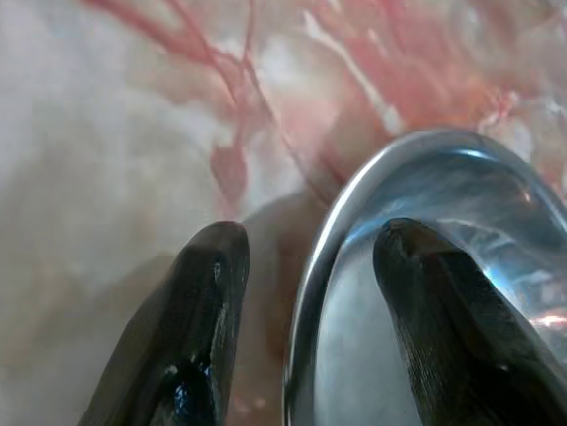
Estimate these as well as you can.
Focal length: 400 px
As far as I can tell, pixel (247, 25) is 16.0 centimetres from the camera.
Pixel (250, 33) is at a depth of 16.0 centimetres.
Looking through the camera, pixel (109, 0) is about 13.1 centimetres away.
From where the picture was taken, pixel (530, 301) is about 18.2 centimetres away.
The distance from the camera to pixel (499, 64) comes out to 27.4 centimetres.
Pixel (182, 106) sits 13.6 centimetres from the camera.
